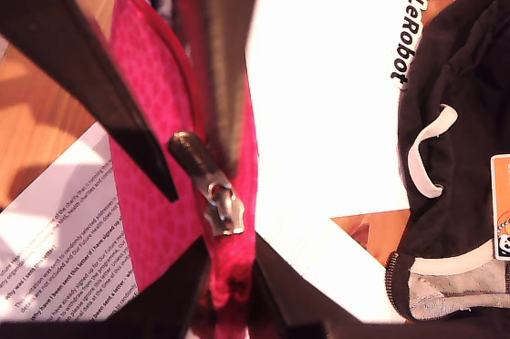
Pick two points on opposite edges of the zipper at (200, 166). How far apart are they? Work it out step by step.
True span: about 3.1 cm
Endpoints: (181, 131), (236, 233)
Span in the image = sqrt((236 - 181)^2 + (233 - 131)^2) = 116 px
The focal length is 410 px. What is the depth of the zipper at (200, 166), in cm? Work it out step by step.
Depth = focal length * true span / span in the image = 410 * 3.1 / 116 = 11.0 cm
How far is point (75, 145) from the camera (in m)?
0.299
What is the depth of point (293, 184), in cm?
34.8
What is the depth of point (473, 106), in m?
0.423
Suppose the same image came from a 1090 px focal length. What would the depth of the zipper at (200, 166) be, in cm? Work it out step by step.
Depth = focal length * true span / span in the image = 1090 * 3.1 / 116 = 29.1 cm
